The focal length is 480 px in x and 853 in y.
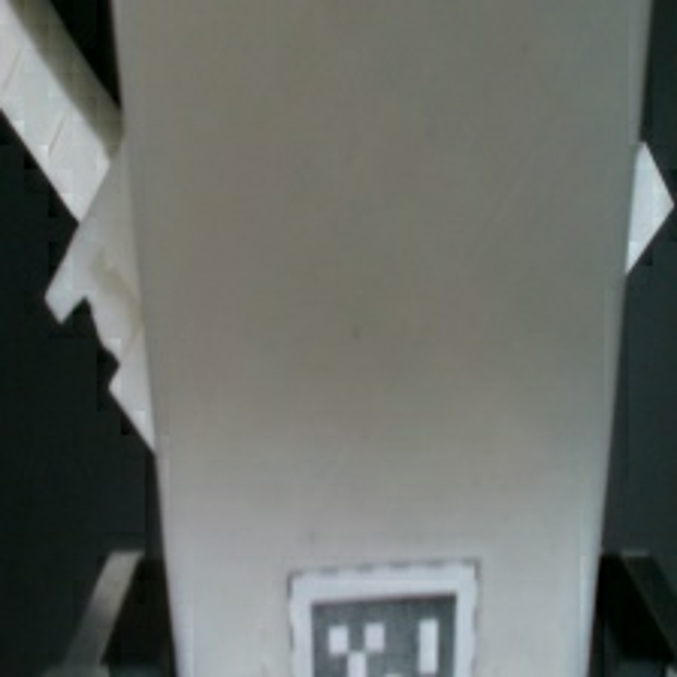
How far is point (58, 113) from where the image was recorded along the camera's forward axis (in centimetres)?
19.0

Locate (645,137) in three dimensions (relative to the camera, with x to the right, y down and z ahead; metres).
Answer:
(0.137, -0.050, 0.217)

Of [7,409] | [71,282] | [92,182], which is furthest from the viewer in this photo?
[7,409]

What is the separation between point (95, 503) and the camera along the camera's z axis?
0.251 metres

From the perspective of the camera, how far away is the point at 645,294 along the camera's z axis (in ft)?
0.759

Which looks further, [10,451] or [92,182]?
[10,451]

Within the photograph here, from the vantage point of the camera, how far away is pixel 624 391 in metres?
0.240

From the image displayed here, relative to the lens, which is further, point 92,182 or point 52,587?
point 52,587

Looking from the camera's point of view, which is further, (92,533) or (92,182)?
(92,533)

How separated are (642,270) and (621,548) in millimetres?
87

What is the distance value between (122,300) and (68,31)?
0.148 m

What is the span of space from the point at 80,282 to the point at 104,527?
19.0cm

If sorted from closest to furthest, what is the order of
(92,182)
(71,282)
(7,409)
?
(71,282)
(92,182)
(7,409)

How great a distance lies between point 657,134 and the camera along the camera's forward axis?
217 millimetres

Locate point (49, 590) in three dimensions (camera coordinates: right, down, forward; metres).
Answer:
(-0.160, 0.079, 0.261)

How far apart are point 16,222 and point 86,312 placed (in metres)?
0.038

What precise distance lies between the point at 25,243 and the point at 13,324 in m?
0.025

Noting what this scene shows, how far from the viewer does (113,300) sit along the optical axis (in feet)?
0.303

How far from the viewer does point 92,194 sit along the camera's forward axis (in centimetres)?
19.6

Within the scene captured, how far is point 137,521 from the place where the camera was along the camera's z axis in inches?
9.95

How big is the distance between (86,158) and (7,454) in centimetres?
11.4

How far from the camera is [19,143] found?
0.216 m

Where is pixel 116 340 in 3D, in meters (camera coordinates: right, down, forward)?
(-0.044, 0.001, 0.094)
